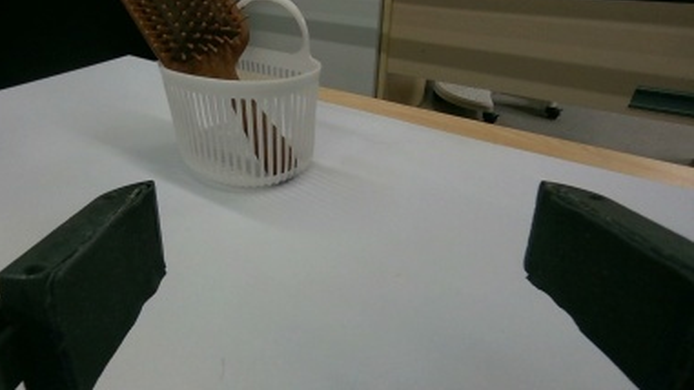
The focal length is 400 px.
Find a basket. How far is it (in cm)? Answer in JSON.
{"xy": [244, 121], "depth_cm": 29.8}
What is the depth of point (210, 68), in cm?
33.2
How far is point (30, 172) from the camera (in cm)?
35.8
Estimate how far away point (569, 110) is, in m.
1.951
